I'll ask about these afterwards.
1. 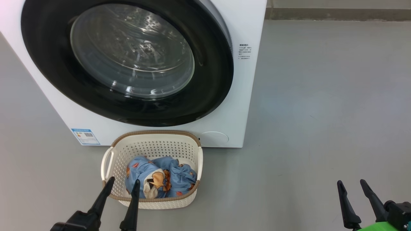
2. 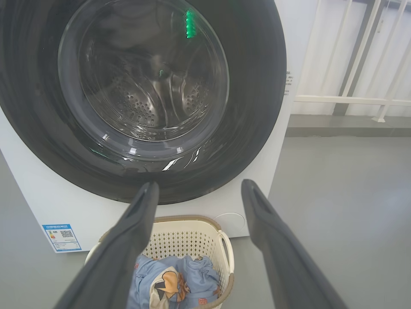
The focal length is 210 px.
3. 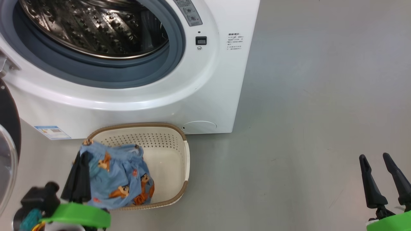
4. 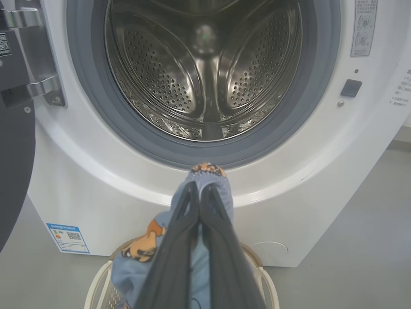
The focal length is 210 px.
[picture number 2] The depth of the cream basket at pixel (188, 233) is 54.9 cm.
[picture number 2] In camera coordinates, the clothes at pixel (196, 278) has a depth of 42.2 cm.
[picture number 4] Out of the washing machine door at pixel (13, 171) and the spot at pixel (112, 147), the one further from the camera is the spot at pixel (112, 147).
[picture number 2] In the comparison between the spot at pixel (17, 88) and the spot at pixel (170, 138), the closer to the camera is the spot at pixel (17, 88).
